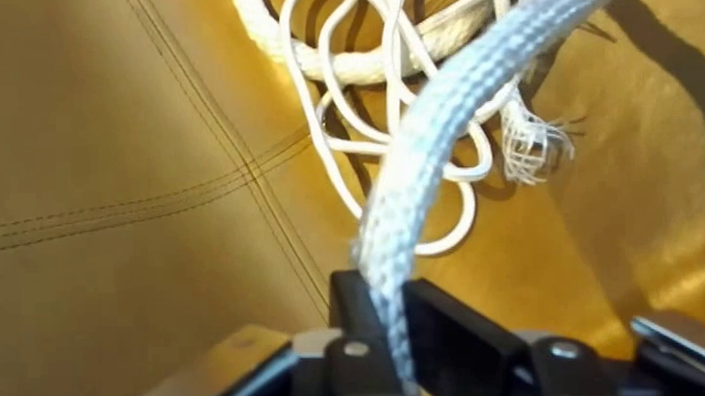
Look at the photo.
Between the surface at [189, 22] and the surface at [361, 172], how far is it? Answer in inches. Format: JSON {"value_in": 6.0}
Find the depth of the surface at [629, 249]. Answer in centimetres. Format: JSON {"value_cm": 36.2}
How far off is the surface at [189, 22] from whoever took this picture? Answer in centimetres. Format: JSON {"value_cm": 46.1}
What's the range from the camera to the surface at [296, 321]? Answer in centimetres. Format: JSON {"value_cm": 40.7}
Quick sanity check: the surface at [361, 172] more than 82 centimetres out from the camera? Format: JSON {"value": false}
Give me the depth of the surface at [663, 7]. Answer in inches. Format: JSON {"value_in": 13.9}
